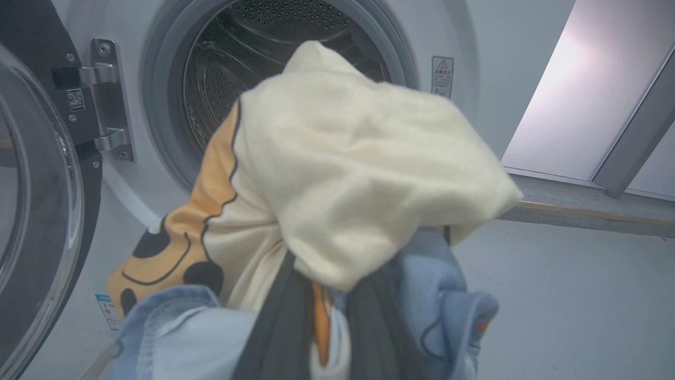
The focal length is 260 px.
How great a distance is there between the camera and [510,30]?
270mm

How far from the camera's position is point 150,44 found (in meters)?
0.26

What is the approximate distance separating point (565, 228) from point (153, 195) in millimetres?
1667

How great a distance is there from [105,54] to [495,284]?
106.8 cm

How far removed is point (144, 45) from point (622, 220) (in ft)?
6.41

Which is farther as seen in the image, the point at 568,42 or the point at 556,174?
the point at 556,174

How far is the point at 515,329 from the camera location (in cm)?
70.4

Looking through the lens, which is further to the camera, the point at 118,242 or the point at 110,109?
the point at 118,242

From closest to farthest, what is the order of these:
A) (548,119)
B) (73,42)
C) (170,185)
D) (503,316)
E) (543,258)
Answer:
(73,42) < (170,185) < (503,316) < (543,258) < (548,119)

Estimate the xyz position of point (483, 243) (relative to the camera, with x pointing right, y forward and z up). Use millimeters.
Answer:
(595, 1029, -234)

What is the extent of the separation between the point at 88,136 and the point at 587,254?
1626mm

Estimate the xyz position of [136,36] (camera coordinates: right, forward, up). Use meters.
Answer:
(-0.202, 0.259, 0.153)

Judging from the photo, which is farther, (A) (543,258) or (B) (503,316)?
(A) (543,258)

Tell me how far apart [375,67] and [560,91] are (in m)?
1.47

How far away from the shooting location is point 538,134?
1372mm

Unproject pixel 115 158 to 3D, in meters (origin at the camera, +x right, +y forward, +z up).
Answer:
(-0.274, 0.322, 0.034)

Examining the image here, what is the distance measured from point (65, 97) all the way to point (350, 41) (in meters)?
0.28

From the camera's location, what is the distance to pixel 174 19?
25.4 cm

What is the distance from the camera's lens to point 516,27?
0.885 feet

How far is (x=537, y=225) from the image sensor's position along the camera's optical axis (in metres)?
1.23

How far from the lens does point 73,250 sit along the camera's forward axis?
0.18m

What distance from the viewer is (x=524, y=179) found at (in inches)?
53.84

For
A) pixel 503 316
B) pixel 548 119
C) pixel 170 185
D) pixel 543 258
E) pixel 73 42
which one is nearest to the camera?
pixel 73 42
